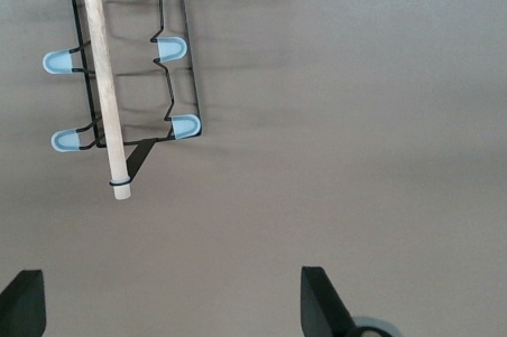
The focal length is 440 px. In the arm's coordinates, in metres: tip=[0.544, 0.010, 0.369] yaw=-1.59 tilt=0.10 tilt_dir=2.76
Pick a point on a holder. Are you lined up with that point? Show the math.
Holder: at (120, 57)
Going straight down, the gripper lands at: (204, 106)
Error right in the image ~ -0.100 m
Error up in the image ~ 0.062 m
Image right, in the arm's axes = (cos(yaw), sin(yaw)) = (cos(-1.59), sin(-1.59)) = (-0.019, -1.000)
Image up, in the arm's axes = (-sin(yaw), cos(yaw)) = (1.000, -0.019)
Move = error right * image right + error up * image up = -0.100 * (-0.019, -1.000) + 0.062 * (1.000, -0.019) = (0.064, 0.099) m
Target = tip + move = (0.544, 0.010) + (0.064, 0.099) = (0.608, 0.109) m
Distance to move = sqrt(0.064**2 + 0.099**2) = 0.118 m
Lined up (within 0.02 m)? 0.118 >= 0.02, so no
